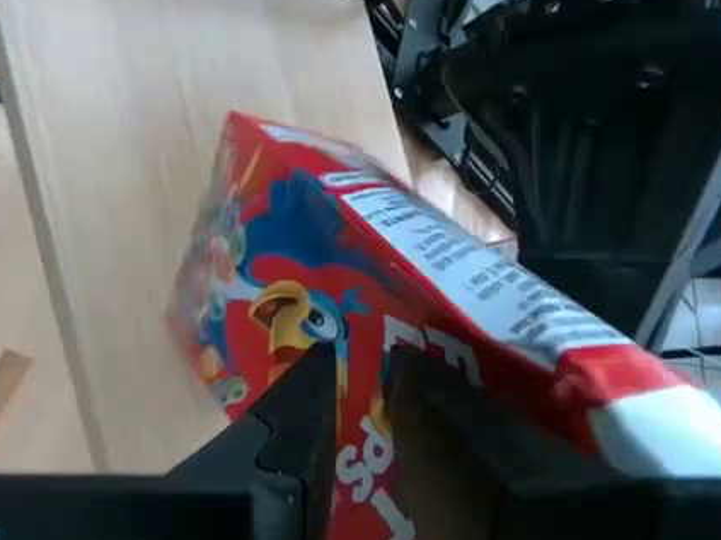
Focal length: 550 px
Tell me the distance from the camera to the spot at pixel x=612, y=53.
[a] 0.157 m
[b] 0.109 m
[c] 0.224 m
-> b
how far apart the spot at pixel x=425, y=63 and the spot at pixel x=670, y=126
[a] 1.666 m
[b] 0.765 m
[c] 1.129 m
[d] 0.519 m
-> d
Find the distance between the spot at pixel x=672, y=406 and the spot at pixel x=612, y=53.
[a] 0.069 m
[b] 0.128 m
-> a
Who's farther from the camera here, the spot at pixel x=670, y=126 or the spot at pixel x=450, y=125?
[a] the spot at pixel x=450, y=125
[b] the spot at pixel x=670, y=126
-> a
